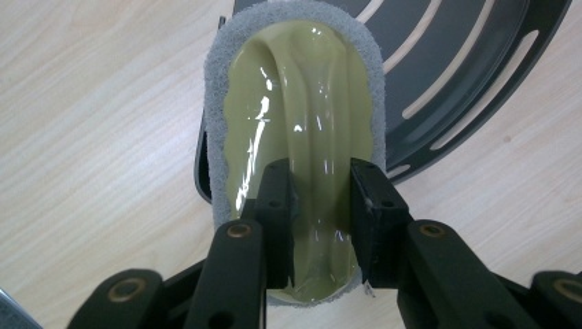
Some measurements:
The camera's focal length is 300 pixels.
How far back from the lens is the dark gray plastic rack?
approximately 238 millimetres

